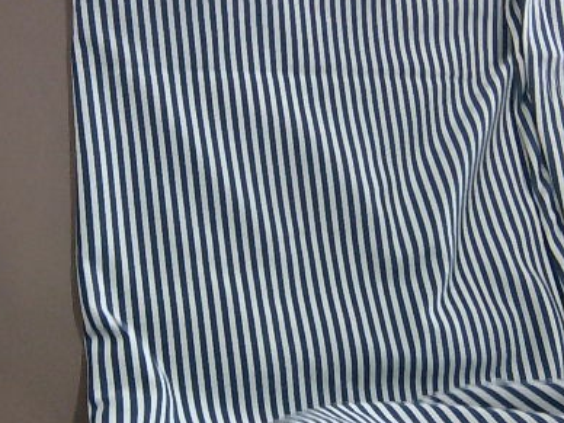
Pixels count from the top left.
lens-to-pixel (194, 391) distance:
12.5 inches
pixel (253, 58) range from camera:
14.5 inches
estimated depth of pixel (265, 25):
14.7 inches
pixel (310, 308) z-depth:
13.4 inches
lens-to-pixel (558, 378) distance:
14.1 inches
